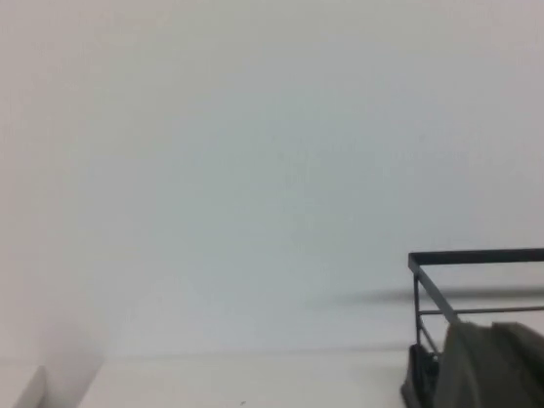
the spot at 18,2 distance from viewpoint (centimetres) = 57.4
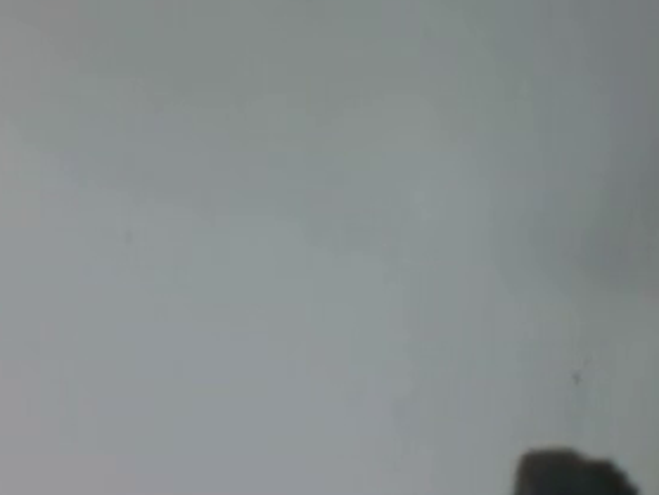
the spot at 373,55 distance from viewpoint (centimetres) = 17.9
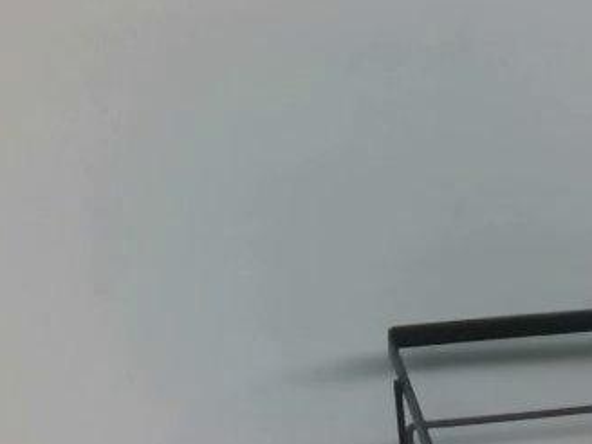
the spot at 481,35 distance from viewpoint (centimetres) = 51.5
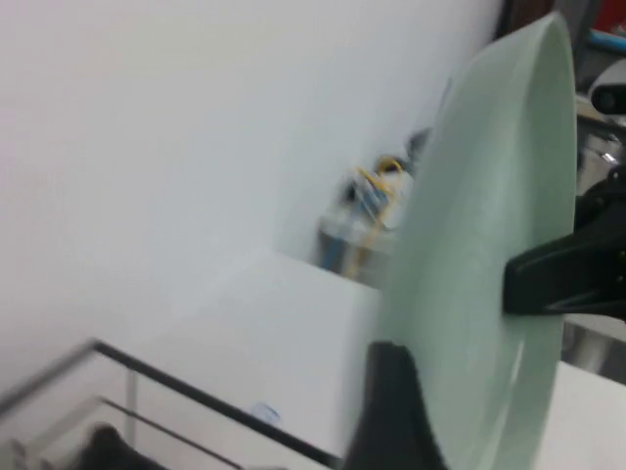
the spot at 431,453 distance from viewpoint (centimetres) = 7.4
